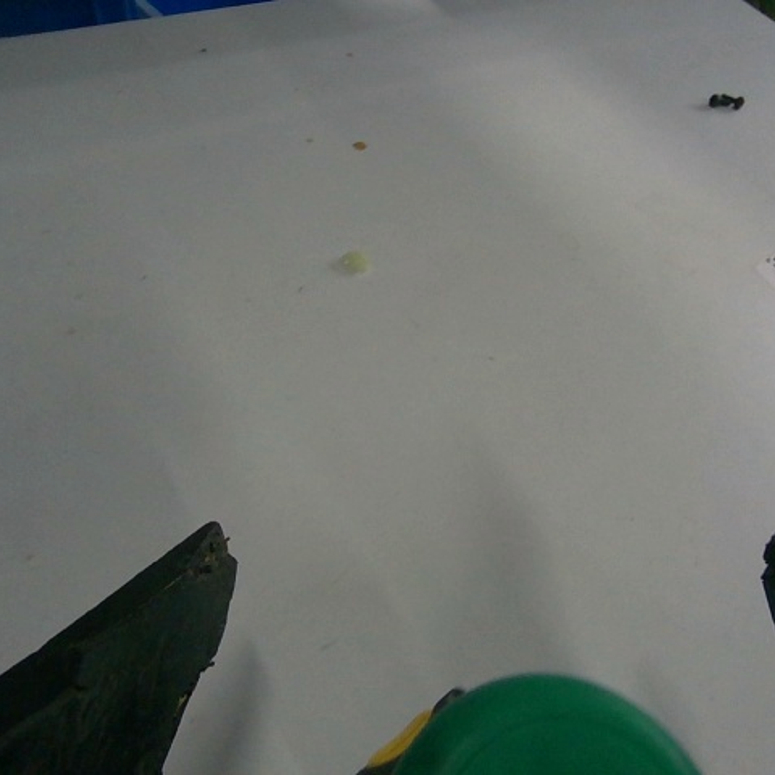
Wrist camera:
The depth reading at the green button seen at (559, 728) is 7 cm.
